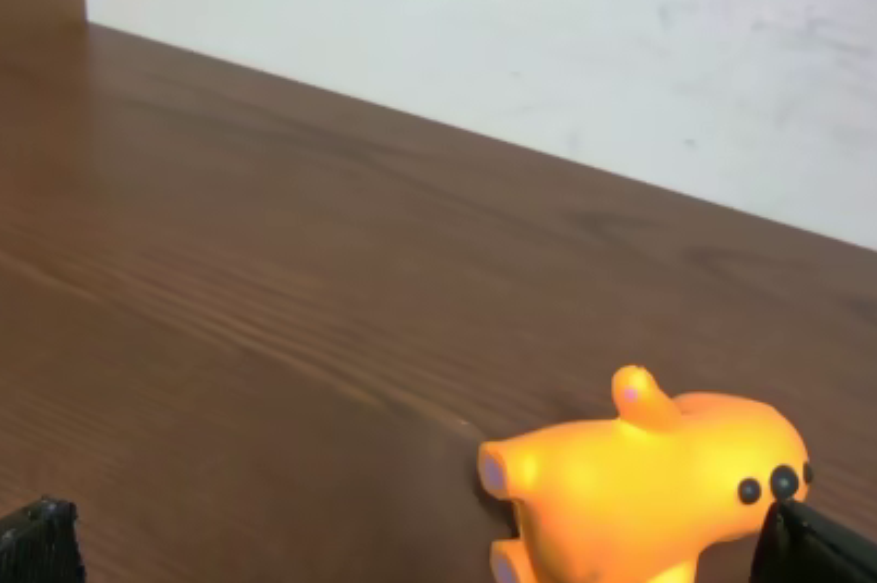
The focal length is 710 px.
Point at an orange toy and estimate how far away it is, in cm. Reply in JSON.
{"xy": [643, 486], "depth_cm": 24.5}
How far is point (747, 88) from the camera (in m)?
0.537
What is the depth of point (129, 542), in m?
0.265
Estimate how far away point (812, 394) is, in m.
0.405
